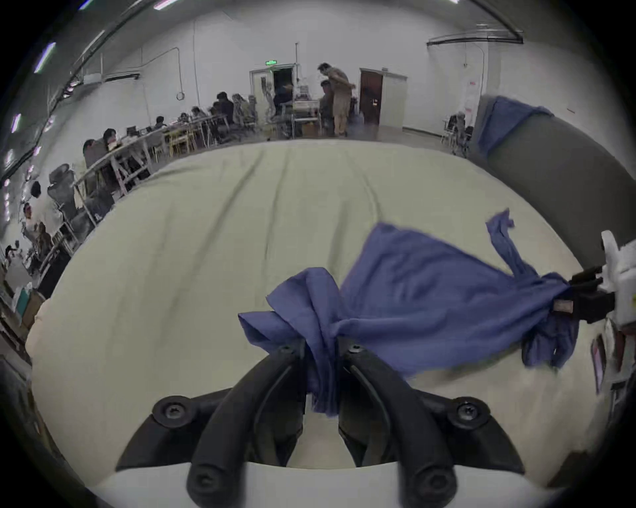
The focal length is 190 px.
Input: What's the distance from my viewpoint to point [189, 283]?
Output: approximately 9.3 in
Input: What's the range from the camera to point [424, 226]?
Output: approximately 13.1 in
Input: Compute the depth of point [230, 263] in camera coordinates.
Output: approximately 10.4 in
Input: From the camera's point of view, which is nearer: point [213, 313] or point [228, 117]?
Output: point [213, 313]
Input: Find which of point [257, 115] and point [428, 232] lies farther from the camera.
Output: point [257, 115]
